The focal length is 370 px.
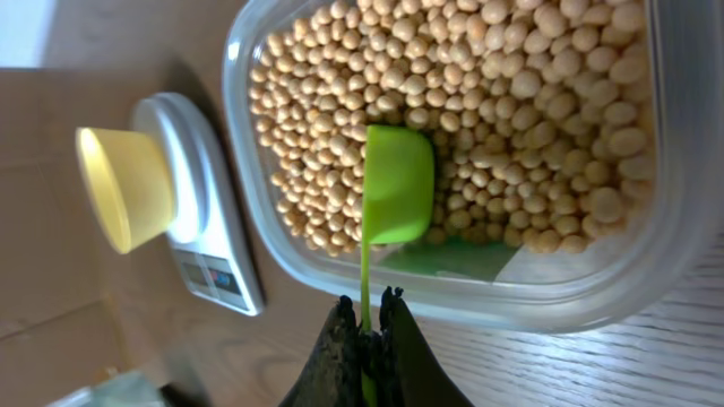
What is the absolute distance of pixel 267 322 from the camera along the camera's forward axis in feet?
1.168

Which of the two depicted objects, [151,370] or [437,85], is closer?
[437,85]

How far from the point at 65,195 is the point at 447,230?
1094 mm

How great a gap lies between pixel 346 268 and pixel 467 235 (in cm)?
4.8

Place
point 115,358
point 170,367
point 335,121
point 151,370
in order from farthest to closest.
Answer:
point 115,358 > point 151,370 > point 170,367 > point 335,121

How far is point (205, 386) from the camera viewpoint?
0.556m

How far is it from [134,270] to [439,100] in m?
0.750

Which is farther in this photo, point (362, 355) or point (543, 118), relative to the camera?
point (543, 118)

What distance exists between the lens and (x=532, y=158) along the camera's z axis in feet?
0.333

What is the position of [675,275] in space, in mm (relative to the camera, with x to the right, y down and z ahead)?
(62, 15, 72)

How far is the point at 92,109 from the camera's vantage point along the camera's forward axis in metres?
0.606

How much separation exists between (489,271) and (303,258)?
0.264ft

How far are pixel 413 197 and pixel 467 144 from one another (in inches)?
0.94

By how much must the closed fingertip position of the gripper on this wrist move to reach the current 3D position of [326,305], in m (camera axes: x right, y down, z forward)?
(-0.024, 0.045, 0.186)

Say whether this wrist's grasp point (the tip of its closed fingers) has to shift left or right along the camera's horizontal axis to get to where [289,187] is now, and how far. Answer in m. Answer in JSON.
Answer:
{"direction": "left", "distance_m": 0.031}

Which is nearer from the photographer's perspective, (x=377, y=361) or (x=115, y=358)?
(x=377, y=361)

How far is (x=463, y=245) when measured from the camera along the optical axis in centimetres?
12.6

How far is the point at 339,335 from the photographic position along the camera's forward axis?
0.078 metres

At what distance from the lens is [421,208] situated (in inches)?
4.81

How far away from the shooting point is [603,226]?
9.1cm

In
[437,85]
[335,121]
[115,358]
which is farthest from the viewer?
[115,358]

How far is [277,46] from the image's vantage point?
146 millimetres

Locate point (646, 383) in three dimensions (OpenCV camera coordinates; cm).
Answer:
(11.3, 7.2, 14.3)

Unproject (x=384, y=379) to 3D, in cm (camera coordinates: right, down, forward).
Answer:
(0.4, 3.1, 6.4)

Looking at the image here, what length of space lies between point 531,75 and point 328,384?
89 millimetres

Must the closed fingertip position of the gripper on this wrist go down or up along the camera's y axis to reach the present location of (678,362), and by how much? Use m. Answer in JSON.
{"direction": "down", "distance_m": 0.024}

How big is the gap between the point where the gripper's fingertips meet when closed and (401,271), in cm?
3.7
